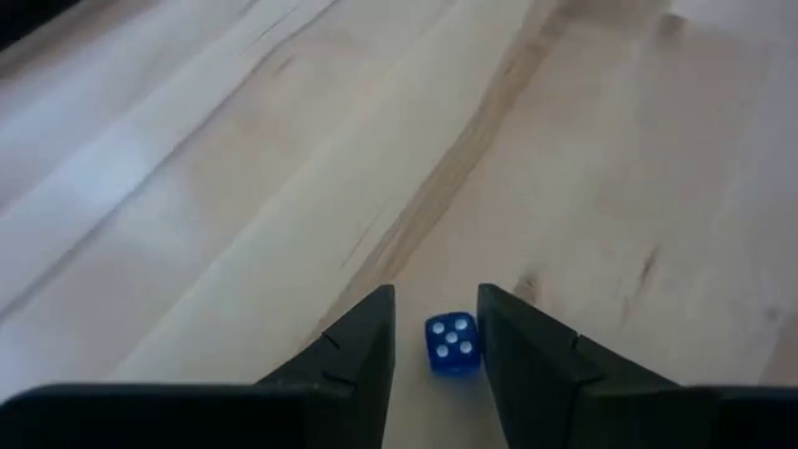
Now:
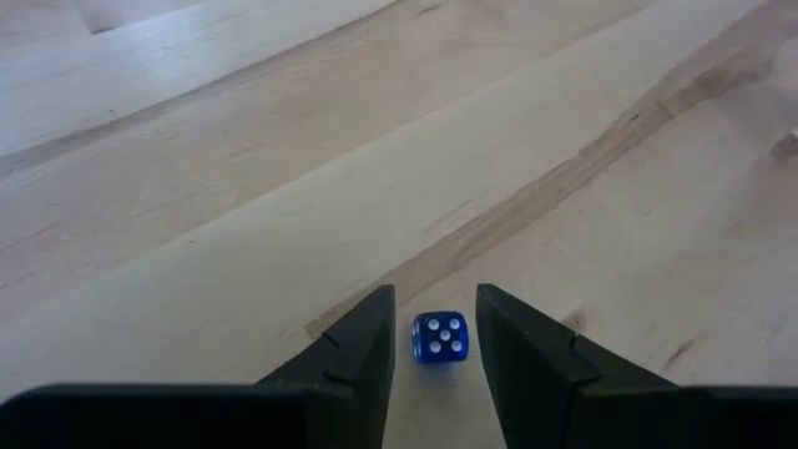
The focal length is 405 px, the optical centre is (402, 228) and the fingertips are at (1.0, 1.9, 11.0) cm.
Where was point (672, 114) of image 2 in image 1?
[545, 50]
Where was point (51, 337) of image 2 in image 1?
out of view
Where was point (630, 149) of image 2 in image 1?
[516, 98]
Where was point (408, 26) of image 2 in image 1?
[273, 83]
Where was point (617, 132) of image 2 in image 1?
[497, 91]
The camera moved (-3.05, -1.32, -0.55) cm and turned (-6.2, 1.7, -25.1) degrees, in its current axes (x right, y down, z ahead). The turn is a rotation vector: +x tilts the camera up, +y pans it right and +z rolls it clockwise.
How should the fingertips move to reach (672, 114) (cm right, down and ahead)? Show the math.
Same point in image 1: (545, 50)
Lens distortion: small
Corrected for the turn = (545, 50) rotated by (6.2, -1.7, 25.1) degrees = (611, 79)
Shift in x = 611 - 672 = -61 px
Pixels from centre = 611 - 402 = 209 px
Depth = (focal length × move right - pixels from centre × move ahead) / shift = (405 × (-3.05) - 209 × (-0.55)) / (-61) = (-1235.25 - (-114.95)) / (-61) = -1120.3 / (-61) = 18.4 cm
Right of the camera ≈ 12.4 cm
Down from the camera ≈ -5.3 cm
Offset = (right, down, depth) - fingertips = (12.4, -5.3, 18.4) - (1.0, 1.9, 11.0) = (11.4, -7.2, 7.4) cm
Between the fingers? no
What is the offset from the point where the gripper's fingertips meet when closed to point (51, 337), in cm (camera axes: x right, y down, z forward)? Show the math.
Same point in image 1: out of view, so can't triangulate
Depth ≈ 10.9 cm
Right of the camera ≈ -9.6 cm
Down from the camera ≈ 3.0 cm
Offset = (right, down, depth) - fingertips = (-9.6, 3.0, 10.9) - (1.0, 1.9, 11.0) = (-10.6, 1.1, -0.1) cm
Between the fingers? no
